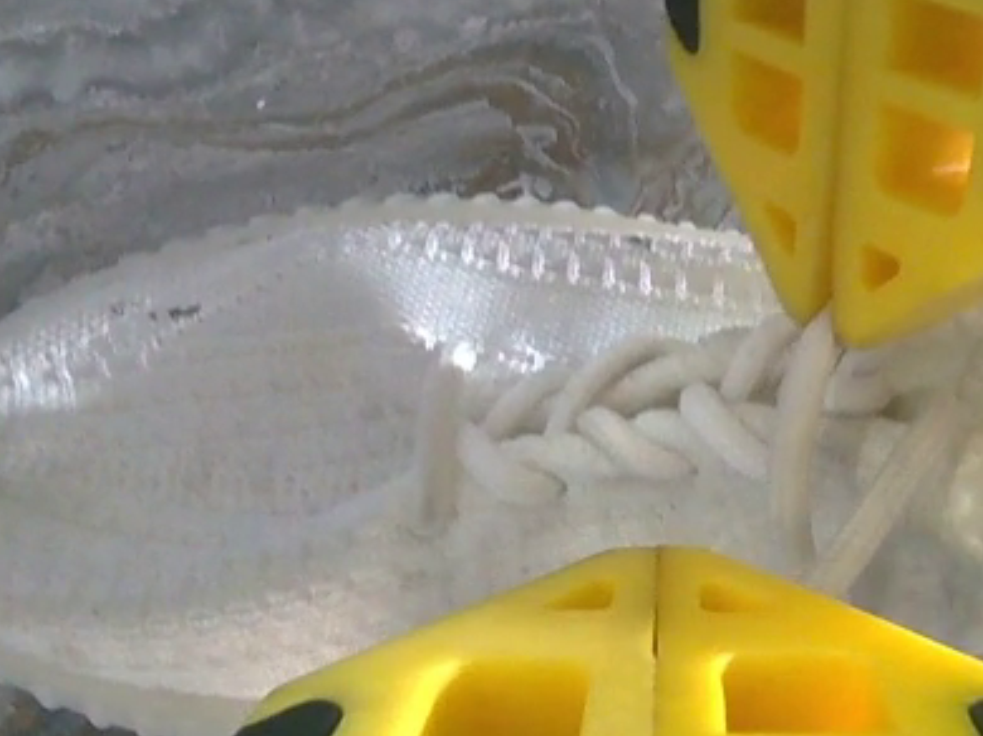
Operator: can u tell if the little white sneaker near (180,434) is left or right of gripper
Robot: left
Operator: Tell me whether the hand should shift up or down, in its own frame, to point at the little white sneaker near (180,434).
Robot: down
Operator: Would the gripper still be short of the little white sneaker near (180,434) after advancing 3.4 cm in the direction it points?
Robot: yep
